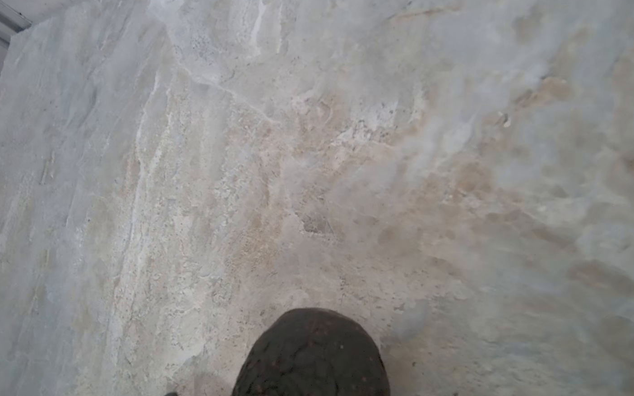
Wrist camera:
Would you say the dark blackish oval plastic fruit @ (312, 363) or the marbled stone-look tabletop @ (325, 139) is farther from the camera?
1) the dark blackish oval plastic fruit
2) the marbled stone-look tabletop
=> 2
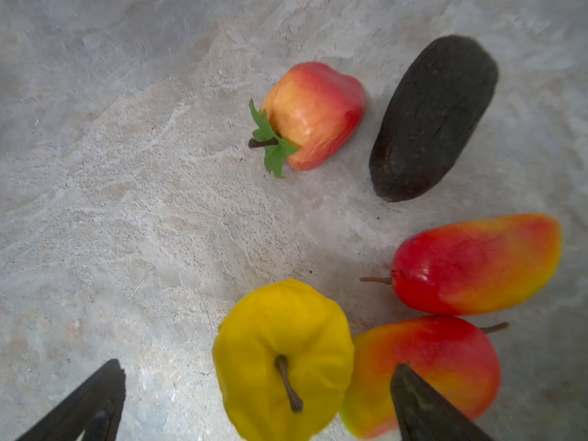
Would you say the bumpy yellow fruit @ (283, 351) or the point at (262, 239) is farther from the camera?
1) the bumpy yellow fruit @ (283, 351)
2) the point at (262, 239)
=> 2
